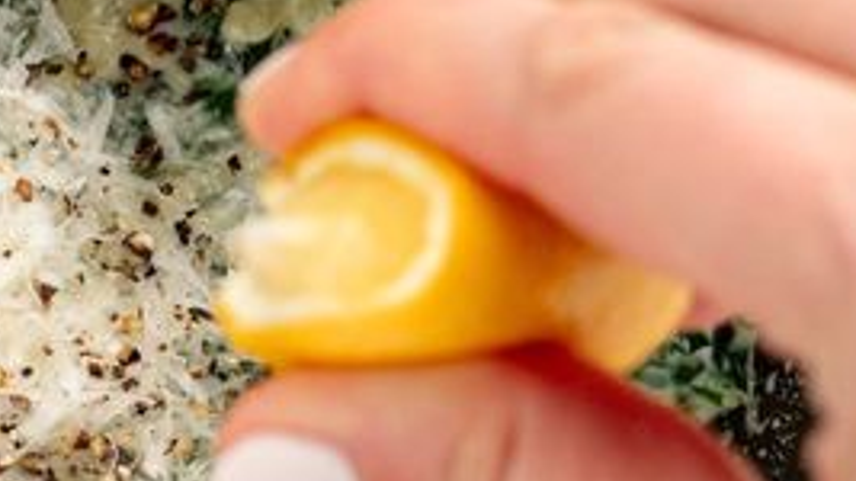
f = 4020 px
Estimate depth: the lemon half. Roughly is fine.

About 388 millimeters

